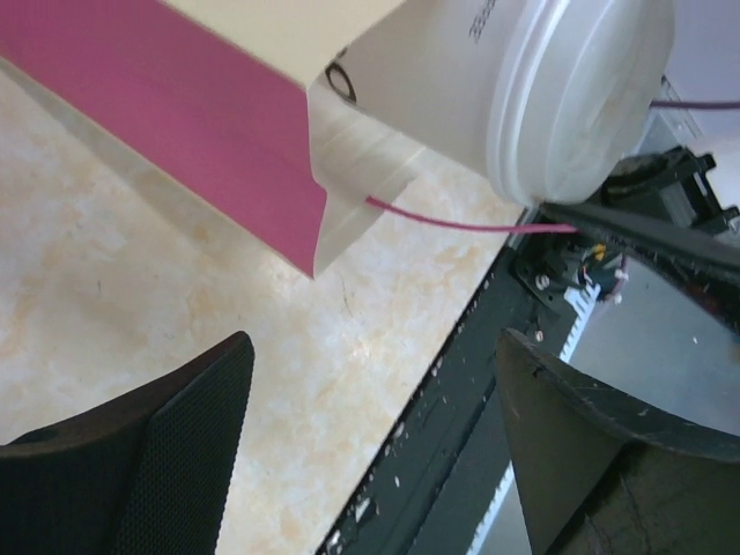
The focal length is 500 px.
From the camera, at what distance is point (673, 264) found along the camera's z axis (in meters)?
0.149

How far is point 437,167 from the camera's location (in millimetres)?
459

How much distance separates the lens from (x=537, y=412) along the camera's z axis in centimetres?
10.9

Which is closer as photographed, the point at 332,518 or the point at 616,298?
the point at 332,518

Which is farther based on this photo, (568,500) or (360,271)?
(360,271)

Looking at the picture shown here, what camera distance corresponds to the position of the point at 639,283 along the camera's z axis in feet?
1.910

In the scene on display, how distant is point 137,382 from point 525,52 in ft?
0.951

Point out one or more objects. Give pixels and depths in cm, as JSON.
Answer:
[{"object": "cup", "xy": [559, 94], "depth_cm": 13.8}]

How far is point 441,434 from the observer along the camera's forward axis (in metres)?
0.421

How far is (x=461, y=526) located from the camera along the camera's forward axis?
41.5 cm

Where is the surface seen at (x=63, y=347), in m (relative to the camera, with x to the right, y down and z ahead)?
(-0.183, 0.042, 0.297)

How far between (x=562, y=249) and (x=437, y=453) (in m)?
0.242

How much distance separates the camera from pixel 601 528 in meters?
0.078

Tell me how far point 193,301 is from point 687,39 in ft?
2.208

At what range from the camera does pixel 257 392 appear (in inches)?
13.84

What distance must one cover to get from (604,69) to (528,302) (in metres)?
0.362

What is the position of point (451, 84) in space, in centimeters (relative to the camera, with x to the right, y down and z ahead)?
(2.5, -5.9, 15.4)

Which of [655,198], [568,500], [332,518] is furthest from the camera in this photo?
[655,198]
